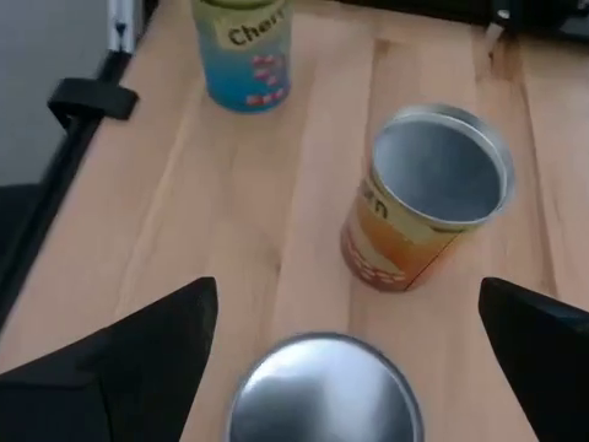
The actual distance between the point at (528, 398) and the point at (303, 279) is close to 177 millimeters.
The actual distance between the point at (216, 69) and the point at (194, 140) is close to 54 millimeters.
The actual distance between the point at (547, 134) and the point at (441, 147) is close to 198 millimeters.
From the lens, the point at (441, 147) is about 183 millimeters away.
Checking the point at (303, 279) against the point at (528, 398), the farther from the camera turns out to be the point at (303, 279).
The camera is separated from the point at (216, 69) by 283 millimeters.
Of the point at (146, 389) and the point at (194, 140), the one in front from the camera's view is the point at (146, 389).
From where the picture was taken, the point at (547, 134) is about 316 millimeters away.
